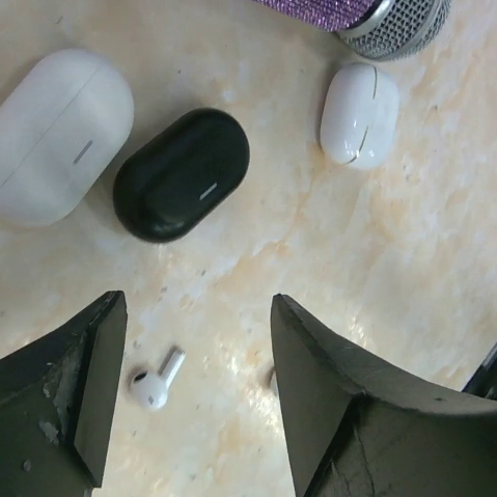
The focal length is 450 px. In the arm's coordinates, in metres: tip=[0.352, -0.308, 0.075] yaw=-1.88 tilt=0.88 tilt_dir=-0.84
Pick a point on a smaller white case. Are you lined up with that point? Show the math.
Smaller white case: at (360, 113)
Going straight down, the gripper lands at: (127, 276)
Offset right in the picture ≈ 0.117 m
Offset up in the picture ≈ 0.076 m
Picture right, in the arm's axes = (cos(yaw), sin(yaw)) = (cos(-1.88), sin(-1.88)) = (-0.304, -0.953)
Picture up, in the arm's axes = (-sin(yaw), cos(yaw)) = (0.953, -0.304)
Move = offset right × picture right + offset up × picture up = 0.117 × (-0.304, -0.953) + 0.076 × (0.953, -0.304) = (0.037, -0.135) m
New position = tip + move = (0.352, -0.308) + (0.037, -0.135) = (0.389, -0.443) m
Length of the move = √(0.037² + (-0.135)²) = 0.140 m
Lined up (within 0.02 m)? 0.140 ≥ 0.02, so no
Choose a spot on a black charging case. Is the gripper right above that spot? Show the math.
Black charging case: at (180, 175)
Going straight down, the gripper lands at: (127, 276)
Offset right in the picture ≈ 0.013 m
Offset up in the picture ≈ 0.044 m
Picture right, in the arm's axes = (cos(yaw), sin(yaw)) = (cos(-1.88), sin(-1.88)) = (-0.304, -0.953)
Picture up, in the arm's axes = (-sin(yaw), cos(yaw)) = (0.953, -0.304)
Move = offset right × picture right + offset up × picture up = 0.013 × (-0.304, -0.953) + 0.044 × (0.953, -0.304) = (0.038, -0.026) m
New position = tip + move = (0.352, -0.308) + (0.038, -0.026) = (0.390, -0.334) m
Length of the move = √(0.038² + (-0.026)²) = 0.046 m
Lined up (within 0.02 m)? 0.046 ≥ 0.02, so no
